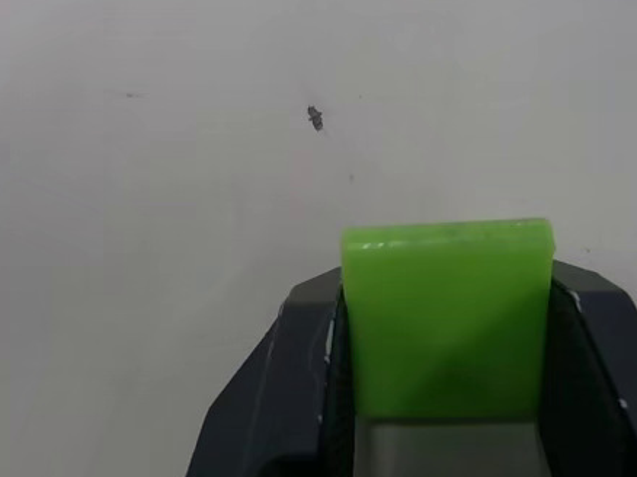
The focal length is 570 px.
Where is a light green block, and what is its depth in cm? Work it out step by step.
Position in the image: (445, 297)
Opposite edges: (349, 319), (546, 319)
Size in pixels = 546 - 349 = 197 px
Real size ≈ 2.8 cm
Depth = focal length · real size / size in pixels = 570 · 2.8 / 197 = 8.1 cm
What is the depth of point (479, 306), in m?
0.08
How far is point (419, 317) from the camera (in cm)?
8.0
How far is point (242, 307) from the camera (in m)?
0.11
